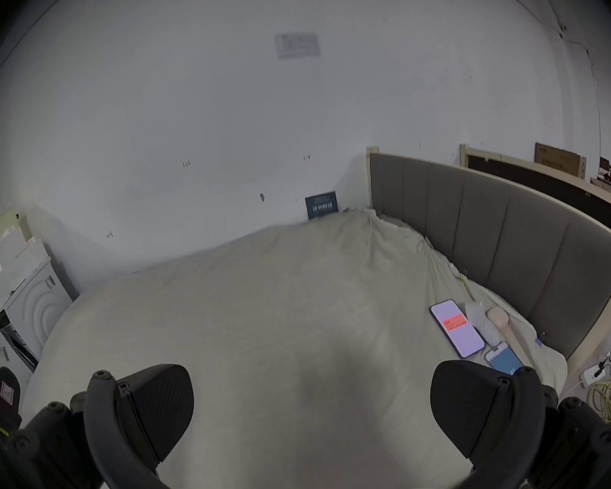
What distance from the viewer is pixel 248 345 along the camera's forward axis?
0.497 metres

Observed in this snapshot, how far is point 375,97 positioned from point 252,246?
1046 mm

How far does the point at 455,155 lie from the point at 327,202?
1029mm

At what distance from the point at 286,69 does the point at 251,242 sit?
2.977 feet

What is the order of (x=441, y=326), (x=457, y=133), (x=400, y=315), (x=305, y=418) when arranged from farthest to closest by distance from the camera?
(x=457, y=133)
(x=400, y=315)
(x=441, y=326)
(x=305, y=418)

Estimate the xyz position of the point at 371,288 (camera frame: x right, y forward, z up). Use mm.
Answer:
(187, 590, -125)

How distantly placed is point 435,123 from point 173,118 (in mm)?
1536

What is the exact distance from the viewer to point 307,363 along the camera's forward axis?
431 millimetres

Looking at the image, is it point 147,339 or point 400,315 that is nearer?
point 400,315

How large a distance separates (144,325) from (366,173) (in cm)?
129.9

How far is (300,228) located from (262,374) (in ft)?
2.534

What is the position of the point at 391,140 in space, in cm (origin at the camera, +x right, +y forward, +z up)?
(49.7, 113.6, 61.9)

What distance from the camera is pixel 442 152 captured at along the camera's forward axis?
1.220 metres

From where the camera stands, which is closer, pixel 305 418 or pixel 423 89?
pixel 305 418

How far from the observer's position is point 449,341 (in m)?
0.386

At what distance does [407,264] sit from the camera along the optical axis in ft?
2.115

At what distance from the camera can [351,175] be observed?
1.185 metres

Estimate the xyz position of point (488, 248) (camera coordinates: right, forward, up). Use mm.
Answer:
(485, 444, -3)

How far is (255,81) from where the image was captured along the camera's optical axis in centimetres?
87.0

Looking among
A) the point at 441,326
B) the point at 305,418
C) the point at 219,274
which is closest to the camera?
the point at 305,418

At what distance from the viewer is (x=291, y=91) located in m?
0.928

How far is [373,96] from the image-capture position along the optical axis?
1004mm

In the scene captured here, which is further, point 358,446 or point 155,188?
point 155,188
